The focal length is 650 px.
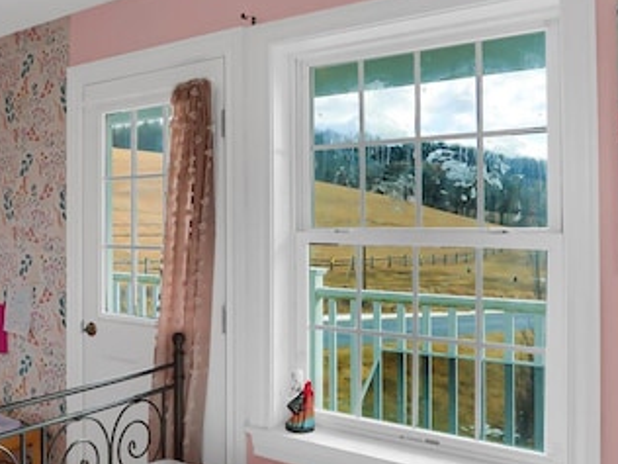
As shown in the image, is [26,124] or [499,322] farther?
[26,124]

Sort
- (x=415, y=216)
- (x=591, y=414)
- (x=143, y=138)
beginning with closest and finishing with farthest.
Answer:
(x=591, y=414), (x=415, y=216), (x=143, y=138)

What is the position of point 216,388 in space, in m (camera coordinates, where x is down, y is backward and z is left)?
(0.62, -2.53, 0.37)

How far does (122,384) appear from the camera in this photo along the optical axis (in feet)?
9.26

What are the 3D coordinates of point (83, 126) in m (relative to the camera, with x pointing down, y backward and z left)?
(-0.50, -2.94, 1.07)

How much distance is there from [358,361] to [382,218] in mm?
533

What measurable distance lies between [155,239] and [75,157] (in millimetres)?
596

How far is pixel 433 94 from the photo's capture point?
2.32 meters

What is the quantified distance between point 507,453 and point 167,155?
5.64 ft

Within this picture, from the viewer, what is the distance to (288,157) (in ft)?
8.18

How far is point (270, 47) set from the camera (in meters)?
2.40

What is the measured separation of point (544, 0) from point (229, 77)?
107 centimetres

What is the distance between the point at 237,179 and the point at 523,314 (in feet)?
3.53

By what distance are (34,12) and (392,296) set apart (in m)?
2.13

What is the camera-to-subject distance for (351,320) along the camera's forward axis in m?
2.46

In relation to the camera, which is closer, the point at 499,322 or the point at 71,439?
the point at 499,322

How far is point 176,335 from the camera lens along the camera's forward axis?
2489 millimetres

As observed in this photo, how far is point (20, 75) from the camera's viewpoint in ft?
10.6

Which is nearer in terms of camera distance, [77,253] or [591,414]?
[591,414]

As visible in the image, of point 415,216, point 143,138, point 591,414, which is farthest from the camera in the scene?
point 143,138

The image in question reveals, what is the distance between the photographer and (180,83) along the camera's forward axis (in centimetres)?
259

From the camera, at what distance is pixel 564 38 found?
77.3 inches

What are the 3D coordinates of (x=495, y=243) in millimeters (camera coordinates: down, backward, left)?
(37, -2184, -569)
